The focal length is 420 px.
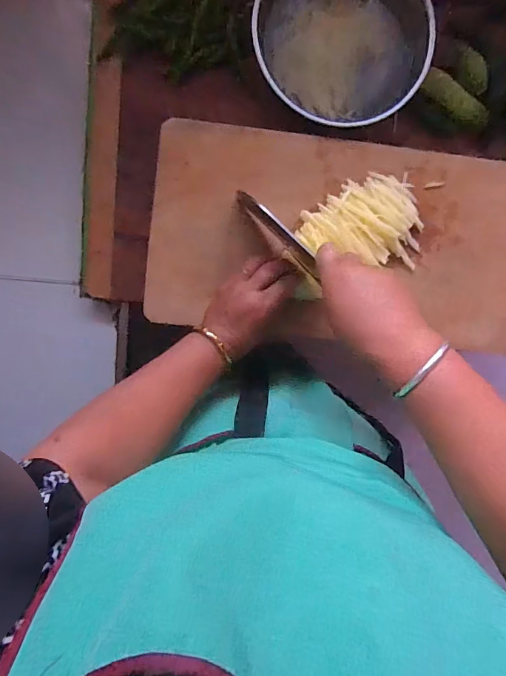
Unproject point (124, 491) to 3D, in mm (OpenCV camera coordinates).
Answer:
(-74, 88, 244)

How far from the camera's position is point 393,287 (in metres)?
0.34

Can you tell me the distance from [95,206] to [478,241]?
47.6 centimetres

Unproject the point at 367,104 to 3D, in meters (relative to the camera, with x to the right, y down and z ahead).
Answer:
(0.144, -0.293, 0.513)

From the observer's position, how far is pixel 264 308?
44.0cm

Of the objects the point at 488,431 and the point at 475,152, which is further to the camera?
the point at 475,152

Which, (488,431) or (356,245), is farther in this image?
(356,245)

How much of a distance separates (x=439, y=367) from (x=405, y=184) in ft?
0.89

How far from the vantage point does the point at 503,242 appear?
0.49 metres

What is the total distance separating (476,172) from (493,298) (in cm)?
15.6

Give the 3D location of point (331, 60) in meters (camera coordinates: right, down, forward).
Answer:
(0.098, -0.346, 0.511)

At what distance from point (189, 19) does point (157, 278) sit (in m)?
0.32

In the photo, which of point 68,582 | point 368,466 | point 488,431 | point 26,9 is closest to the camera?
point 68,582

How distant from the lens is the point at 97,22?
1.711 ft

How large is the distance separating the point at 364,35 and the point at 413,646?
23.49 inches

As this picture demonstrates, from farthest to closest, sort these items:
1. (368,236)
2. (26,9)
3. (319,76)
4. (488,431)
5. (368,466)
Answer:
(26,9) → (319,76) → (368,236) → (368,466) → (488,431)

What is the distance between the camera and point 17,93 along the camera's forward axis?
2.790 feet

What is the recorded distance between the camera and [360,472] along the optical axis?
31.0 cm

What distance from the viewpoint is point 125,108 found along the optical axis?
525 mm

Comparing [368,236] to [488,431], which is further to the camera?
[368,236]

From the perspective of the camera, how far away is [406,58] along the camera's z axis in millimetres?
495

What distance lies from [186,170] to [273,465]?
35.5 centimetres

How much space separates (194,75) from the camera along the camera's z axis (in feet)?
1.73
